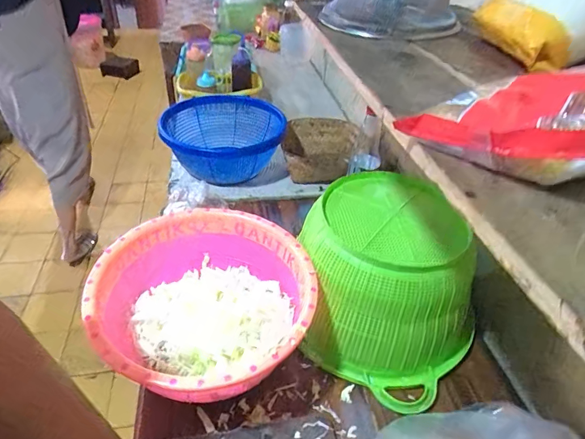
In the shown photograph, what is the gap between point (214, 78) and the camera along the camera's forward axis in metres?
1.313

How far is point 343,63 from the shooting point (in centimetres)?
42.9

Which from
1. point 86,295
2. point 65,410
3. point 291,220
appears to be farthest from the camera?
point 291,220

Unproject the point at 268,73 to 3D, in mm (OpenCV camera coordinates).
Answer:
(-94, -577, 1524)

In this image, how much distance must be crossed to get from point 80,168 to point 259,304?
1.133 metres

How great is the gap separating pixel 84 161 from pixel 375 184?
1.191 m

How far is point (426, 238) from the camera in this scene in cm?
58.3

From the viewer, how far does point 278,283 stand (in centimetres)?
66.5

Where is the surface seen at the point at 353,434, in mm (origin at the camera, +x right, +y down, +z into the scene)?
(86, 305, 552)

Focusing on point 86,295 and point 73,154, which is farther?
point 73,154

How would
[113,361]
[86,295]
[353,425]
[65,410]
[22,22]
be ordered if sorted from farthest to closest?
[22,22] > [353,425] > [86,295] > [113,361] > [65,410]

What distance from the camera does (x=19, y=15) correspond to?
1.222 meters

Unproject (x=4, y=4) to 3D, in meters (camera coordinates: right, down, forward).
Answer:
(-0.903, -0.672, 1.171)

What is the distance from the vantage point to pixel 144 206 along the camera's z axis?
78.33 inches

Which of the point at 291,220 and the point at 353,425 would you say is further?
the point at 291,220

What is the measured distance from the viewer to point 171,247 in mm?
708

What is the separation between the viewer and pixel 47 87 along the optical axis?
1.318 metres

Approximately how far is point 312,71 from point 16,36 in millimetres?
1125

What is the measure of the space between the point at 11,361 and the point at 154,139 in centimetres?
228.6

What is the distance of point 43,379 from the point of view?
0.332m

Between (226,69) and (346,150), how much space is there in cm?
53.8

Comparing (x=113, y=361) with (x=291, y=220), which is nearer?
(x=113, y=361)

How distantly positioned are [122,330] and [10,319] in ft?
0.976
